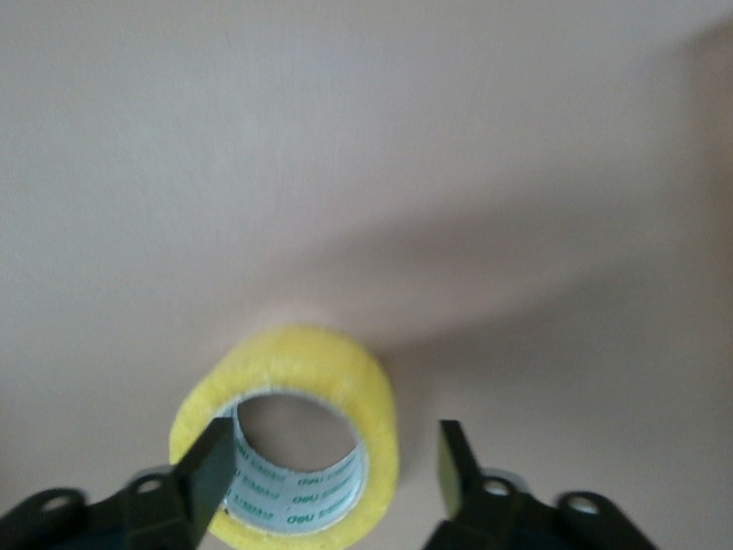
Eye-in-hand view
Query: Along the viewing direction, how far away is point (58, 395)? Answer in a sentence.
Result: Relative to the camera, point (58, 395) sits at a depth of 10.6 inches.
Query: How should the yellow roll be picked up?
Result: Place one finger inside the hole and the other outside, then grip the ring wall gently.
Query: For this image, is point (630, 152) less than 7 inches away from the camera? Yes or no?
Result: No.
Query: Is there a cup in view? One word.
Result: No
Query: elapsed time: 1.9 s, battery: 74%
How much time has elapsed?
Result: 1.9 s
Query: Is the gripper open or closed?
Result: The gripper is open.
Query: camera distance: the tape at (331, 367) less than point (199, 224)? Yes or no?
Result: Yes.
